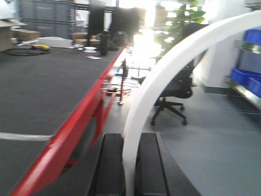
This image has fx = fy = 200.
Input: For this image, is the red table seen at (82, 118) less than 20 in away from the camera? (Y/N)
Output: N.
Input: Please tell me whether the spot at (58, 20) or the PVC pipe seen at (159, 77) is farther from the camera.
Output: The spot at (58, 20).
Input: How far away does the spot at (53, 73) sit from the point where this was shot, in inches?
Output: 48.4 in.
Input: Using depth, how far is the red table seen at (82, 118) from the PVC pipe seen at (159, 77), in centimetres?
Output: 73.2 cm.
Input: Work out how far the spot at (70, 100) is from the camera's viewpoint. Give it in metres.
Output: 0.900 m.
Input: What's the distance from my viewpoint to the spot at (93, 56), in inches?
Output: 68.8 in.
